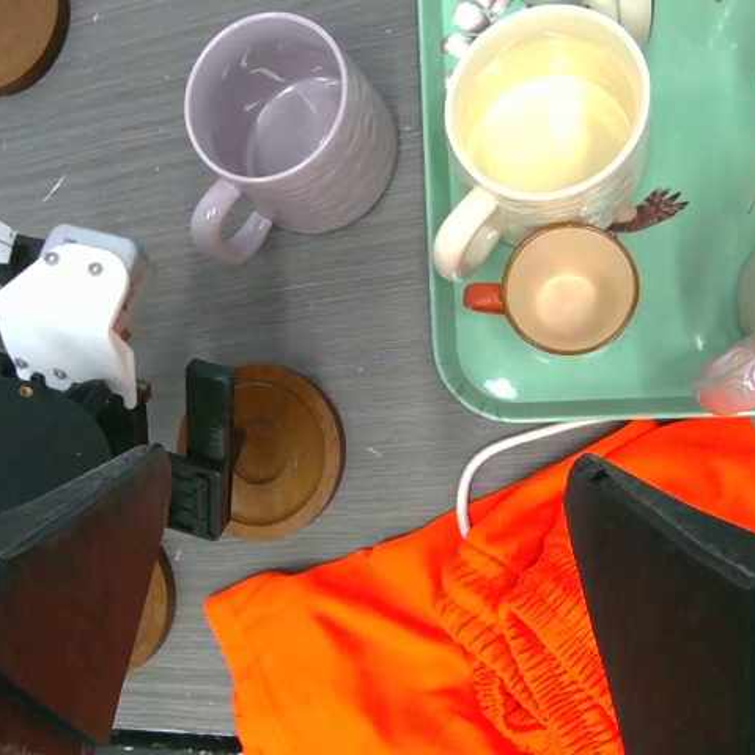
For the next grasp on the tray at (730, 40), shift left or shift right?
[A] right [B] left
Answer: A
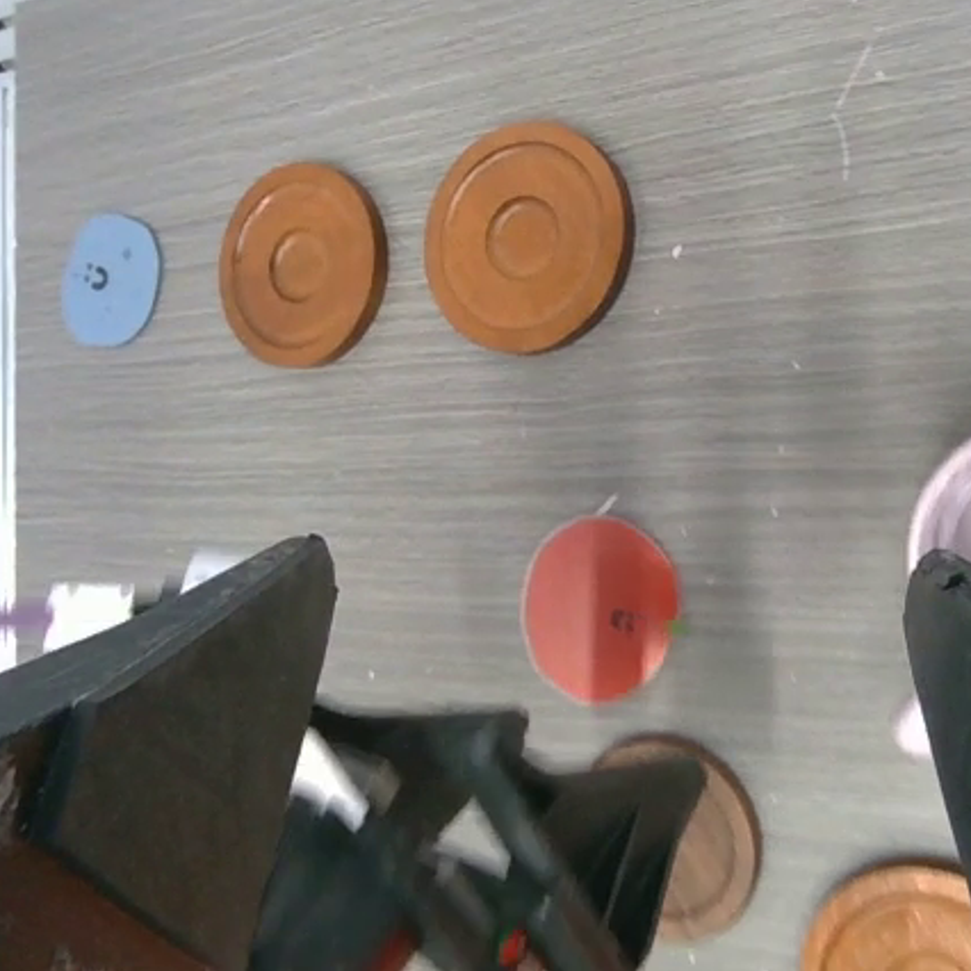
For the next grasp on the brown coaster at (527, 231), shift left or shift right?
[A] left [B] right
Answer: A
